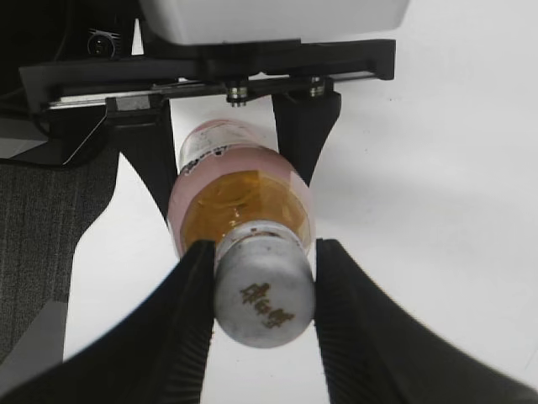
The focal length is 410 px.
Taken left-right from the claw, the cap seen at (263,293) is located 0.1 cm to the left.
